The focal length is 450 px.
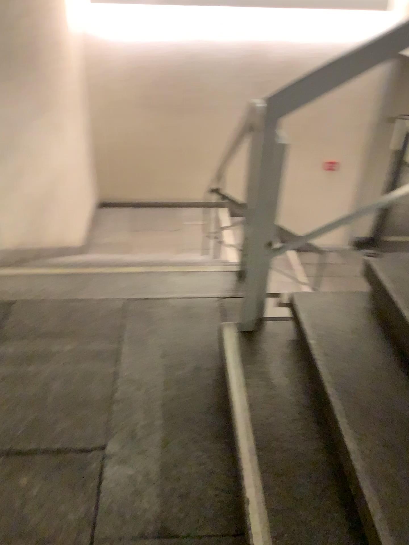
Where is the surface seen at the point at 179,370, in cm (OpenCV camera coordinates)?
(-11, 44, 192)

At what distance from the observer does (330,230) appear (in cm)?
168

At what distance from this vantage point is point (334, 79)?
135cm

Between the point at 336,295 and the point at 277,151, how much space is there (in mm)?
695

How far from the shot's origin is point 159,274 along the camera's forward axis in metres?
2.52

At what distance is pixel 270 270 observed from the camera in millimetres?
1831

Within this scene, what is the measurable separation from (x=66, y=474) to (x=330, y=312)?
3.68 feet

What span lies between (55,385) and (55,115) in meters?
2.67

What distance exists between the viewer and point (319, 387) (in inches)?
58.7

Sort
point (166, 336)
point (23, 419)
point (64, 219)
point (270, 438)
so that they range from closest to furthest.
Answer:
point (270, 438) → point (23, 419) → point (166, 336) → point (64, 219)

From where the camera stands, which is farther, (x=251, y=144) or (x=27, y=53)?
(x=27, y=53)

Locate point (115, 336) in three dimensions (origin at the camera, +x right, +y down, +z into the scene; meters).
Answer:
(-0.41, 0.33, 2.10)

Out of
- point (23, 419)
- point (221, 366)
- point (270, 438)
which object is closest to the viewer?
point (270, 438)

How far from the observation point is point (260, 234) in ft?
5.57

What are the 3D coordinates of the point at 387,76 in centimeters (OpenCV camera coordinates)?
(55, -57, 135)

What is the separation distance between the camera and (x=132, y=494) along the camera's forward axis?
1.46m

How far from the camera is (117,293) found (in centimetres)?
237

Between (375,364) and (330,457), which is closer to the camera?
(330,457)

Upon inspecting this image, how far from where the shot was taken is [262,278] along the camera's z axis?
186 cm

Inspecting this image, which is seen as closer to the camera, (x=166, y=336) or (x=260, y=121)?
(x=260, y=121)

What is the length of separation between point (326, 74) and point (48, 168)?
113 inches

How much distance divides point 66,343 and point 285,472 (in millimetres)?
1148

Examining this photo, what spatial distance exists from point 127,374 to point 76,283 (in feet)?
2.43
